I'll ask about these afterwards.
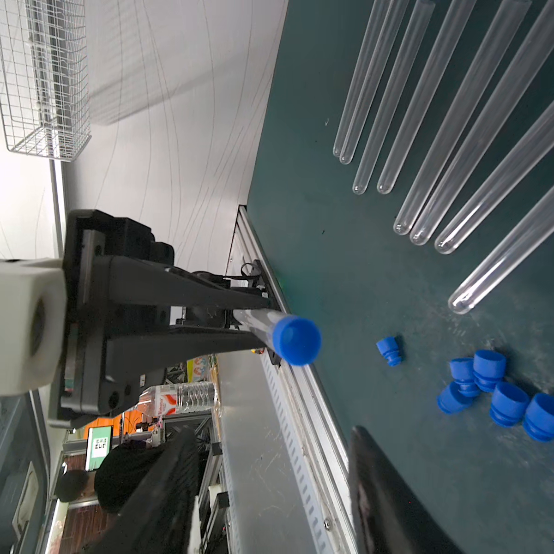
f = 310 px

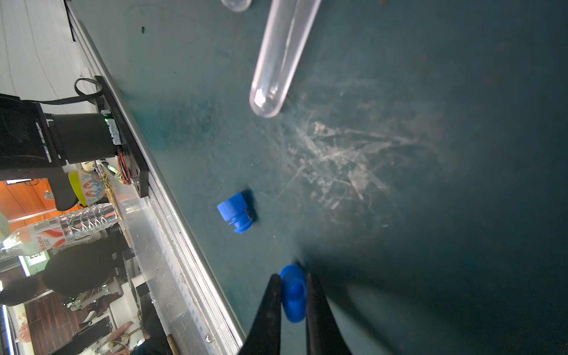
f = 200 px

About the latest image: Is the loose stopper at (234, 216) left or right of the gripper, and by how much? left: 32 mm
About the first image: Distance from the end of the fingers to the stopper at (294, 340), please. 31 mm
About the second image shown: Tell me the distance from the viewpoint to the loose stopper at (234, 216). 113 mm
